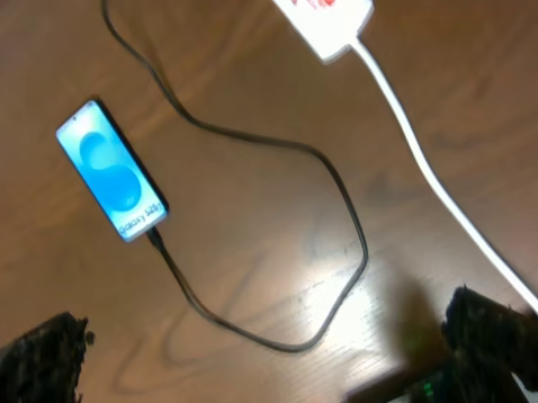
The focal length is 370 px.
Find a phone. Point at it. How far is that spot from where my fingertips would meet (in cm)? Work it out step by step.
Where the fingertips would meet: pixel (249, 333), depth ≈ 9.5 cm
Phone: pixel (97, 148), depth ≈ 42.0 cm
Ahead = object depth − fingertip depth = 42.0 − 9.5 = 32.5 cm
Right of the fingertips ≈ -17.6 cm
Down from the fingertips ≈ -9.3 cm
Total distance = √(ahead² + right² + down²) = √(32.5² + (-17.6)² + (-9.3)²) = 38.1 cm
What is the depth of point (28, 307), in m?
0.502
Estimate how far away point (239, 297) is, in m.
0.425
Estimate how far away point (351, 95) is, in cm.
35.5
